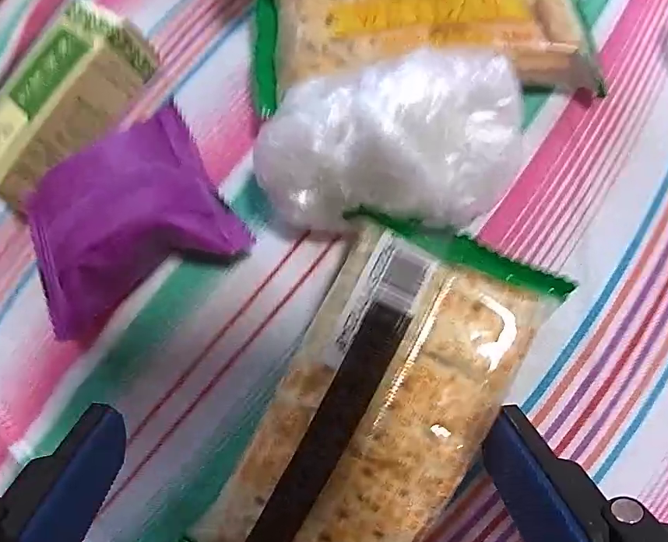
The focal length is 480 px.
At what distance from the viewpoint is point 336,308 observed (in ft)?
0.363

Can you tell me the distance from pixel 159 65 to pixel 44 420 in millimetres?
131

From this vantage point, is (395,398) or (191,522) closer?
(395,398)

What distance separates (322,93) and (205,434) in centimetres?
9.7

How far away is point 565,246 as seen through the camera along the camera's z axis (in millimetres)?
121

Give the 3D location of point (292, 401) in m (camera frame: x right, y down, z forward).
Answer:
(-0.009, 0.030, 0.108)

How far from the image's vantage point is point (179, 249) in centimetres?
13.8

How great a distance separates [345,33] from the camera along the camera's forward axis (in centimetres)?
12.3

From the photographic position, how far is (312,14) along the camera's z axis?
4.94 inches

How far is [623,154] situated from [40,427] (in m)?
0.207

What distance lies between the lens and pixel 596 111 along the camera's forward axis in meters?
0.125

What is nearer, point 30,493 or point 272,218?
point 30,493

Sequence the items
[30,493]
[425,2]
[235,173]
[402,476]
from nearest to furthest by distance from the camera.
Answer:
1. [30,493]
2. [402,476]
3. [425,2]
4. [235,173]

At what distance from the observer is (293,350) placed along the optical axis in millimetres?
128

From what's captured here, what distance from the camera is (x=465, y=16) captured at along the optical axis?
117 mm

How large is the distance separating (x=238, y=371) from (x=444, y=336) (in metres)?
0.059

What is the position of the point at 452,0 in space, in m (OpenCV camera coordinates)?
(0.035, -0.077, 0.118)

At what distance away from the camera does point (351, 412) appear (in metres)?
0.102

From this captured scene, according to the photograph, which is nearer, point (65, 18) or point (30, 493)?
point (30, 493)

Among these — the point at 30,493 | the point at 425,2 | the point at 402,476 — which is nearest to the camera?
the point at 30,493

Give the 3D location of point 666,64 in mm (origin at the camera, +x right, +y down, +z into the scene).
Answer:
(115, -70, 123)

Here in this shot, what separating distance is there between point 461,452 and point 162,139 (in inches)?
4.42

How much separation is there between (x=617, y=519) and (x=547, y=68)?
0.113 meters
